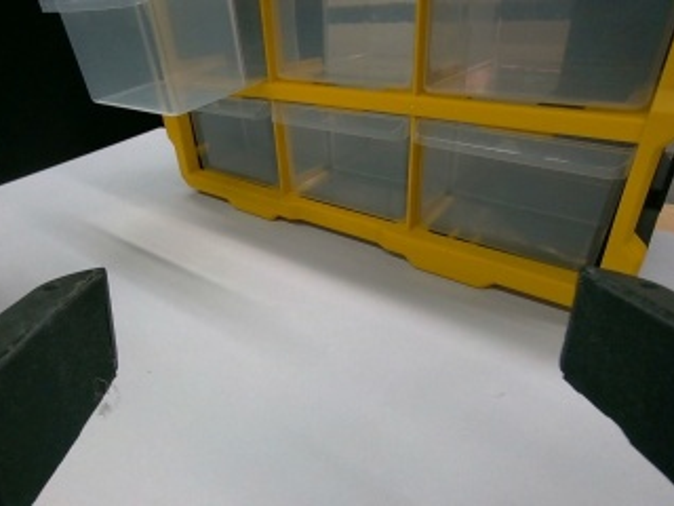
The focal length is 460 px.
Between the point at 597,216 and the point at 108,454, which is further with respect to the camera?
the point at 597,216

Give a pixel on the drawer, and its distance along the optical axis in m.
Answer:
(156, 47), 0.278 m

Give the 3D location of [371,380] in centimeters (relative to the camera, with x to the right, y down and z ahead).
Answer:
(1.8, 6.9, 24.9)

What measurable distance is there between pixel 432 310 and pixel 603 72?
155 millimetres

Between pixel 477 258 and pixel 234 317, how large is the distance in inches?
6.38

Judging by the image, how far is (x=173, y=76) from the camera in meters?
0.292

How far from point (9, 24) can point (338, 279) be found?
1221 millimetres

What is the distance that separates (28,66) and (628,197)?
1349mm

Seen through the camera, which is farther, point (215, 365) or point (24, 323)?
point (215, 365)

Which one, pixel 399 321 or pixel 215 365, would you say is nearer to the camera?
pixel 215 365

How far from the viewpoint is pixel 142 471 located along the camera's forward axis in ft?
0.674

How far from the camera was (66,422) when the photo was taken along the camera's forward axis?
0.231 ft

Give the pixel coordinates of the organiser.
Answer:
(485, 262)

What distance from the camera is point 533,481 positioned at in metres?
0.199

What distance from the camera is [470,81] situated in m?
0.268

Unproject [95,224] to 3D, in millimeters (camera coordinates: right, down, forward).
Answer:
(-234, -28, 424)

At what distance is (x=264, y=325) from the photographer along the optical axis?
0.290 m

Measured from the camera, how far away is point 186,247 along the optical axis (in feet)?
1.244

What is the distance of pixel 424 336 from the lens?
276mm
